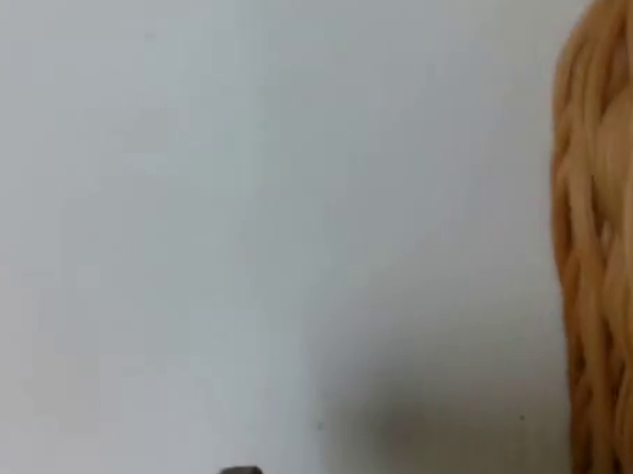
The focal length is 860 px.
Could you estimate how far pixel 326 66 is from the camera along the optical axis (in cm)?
16.3

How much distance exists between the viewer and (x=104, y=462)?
16.5cm

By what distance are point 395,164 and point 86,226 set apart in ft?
0.201

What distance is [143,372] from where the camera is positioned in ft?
0.537

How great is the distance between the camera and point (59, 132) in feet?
0.486

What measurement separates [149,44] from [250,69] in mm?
19

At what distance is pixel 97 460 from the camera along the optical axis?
16.5 cm

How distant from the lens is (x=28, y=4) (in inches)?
5.59

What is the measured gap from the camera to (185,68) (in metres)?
0.154

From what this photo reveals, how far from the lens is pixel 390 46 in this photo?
0.167 meters

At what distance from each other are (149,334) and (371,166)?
54 mm

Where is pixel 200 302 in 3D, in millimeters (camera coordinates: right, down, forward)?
(-22, 13, 165)

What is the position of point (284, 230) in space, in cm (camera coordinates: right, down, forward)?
(-0.6, -0.1, 16.8)

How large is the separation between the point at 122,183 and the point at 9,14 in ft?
0.107

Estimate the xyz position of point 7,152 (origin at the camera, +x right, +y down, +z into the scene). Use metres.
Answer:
(-0.052, -0.014, 0.146)

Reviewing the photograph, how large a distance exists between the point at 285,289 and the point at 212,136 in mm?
34

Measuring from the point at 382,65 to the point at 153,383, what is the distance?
2.97 inches

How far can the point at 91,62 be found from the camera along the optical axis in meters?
0.148
